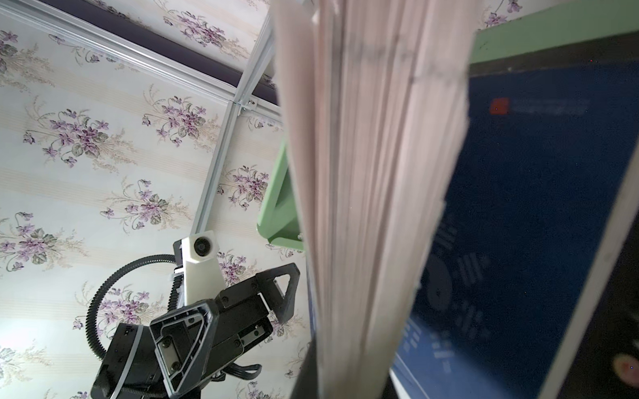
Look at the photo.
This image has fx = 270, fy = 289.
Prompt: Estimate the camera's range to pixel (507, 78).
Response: roughly 9.3 cm

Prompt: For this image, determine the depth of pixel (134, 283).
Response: roughly 70.7 cm

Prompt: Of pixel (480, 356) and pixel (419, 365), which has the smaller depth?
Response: pixel (480, 356)

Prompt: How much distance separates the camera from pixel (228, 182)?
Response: roughly 78.0 cm

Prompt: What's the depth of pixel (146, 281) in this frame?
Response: roughly 71.6 cm

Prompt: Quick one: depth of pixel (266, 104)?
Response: roughly 77.2 cm

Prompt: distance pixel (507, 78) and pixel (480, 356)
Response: roughly 9.3 cm

